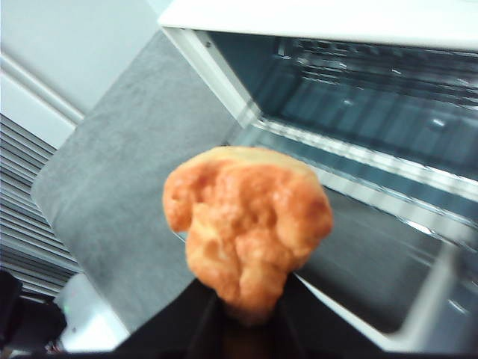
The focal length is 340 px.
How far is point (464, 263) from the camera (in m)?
0.277
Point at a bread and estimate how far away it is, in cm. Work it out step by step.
Pixel: (250, 220)
Edge pixels: (174, 170), (302, 264)
Span in pixels = sqrt((302 - 174)**2 + (264 - 170)**2) = 159 px
Real span ~ 4.2 cm
Distance from the camera = focal length * real span / span in pixels = 340 * 4.2 / 159 = 9.0 cm
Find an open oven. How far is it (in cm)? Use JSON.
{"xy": [314, 15], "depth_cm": 20.7}
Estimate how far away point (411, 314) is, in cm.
27.8
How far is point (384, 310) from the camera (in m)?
0.289
